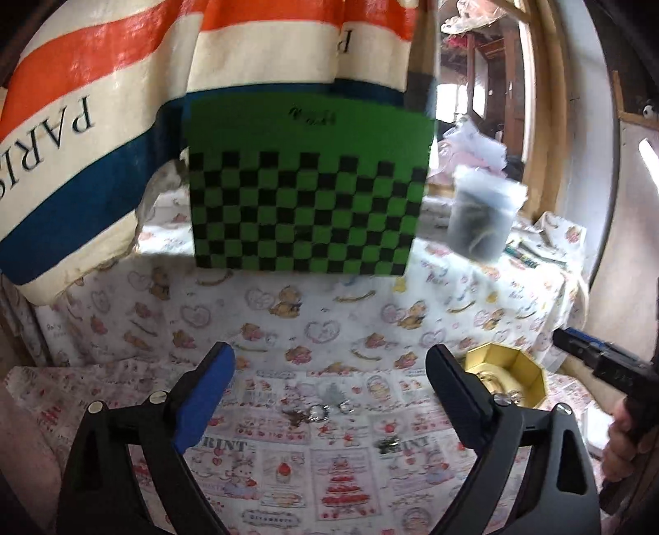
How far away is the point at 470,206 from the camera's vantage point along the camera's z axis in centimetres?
24.4

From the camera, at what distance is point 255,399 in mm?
231

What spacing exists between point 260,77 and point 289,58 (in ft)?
0.125

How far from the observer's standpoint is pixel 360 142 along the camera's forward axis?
5.92 inches

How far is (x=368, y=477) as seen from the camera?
0.167m

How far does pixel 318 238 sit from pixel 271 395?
171 millimetres

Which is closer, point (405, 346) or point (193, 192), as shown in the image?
point (193, 192)

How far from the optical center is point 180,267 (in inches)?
8.10

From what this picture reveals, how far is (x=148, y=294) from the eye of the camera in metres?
0.214

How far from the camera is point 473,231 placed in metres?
0.250

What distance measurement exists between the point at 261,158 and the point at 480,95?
108.0 centimetres

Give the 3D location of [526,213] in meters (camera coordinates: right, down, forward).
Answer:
(0.400, -0.123, 0.383)

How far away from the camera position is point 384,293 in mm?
238

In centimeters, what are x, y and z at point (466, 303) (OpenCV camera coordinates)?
(16.0, 3.3, 26.0)

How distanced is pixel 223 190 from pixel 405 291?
185mm

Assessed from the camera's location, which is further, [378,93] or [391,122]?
[378,93]

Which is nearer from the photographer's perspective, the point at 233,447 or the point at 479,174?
the point at 233,447
